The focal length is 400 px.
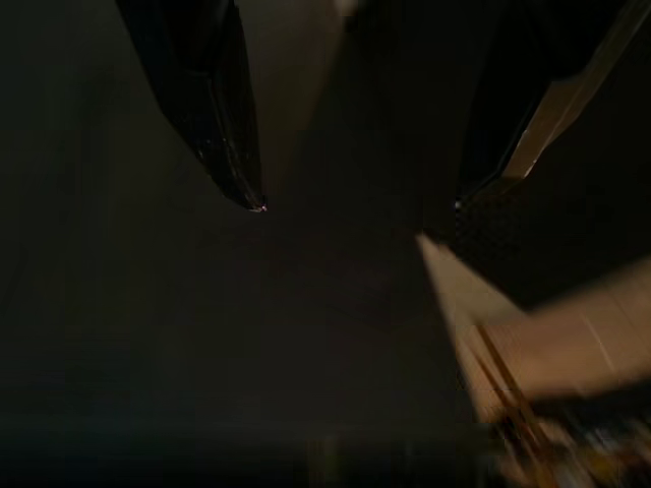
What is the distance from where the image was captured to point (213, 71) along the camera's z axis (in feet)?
0.233

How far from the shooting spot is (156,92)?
0.238ft

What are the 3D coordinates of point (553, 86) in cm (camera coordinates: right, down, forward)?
(4.0, -2.9, 7.0)

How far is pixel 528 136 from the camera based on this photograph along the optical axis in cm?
7.7

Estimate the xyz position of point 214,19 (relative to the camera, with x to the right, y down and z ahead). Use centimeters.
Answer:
(-2.0, -4.2, 7.2)

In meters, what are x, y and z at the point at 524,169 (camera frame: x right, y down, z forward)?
(0.042, -0.017, 0.084)

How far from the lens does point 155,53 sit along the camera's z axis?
66 millimetres

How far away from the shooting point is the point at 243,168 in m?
0.092

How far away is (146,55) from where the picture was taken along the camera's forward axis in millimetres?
67

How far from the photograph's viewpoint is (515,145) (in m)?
0.080

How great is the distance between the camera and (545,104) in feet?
0.235

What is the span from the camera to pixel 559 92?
0.230 feet
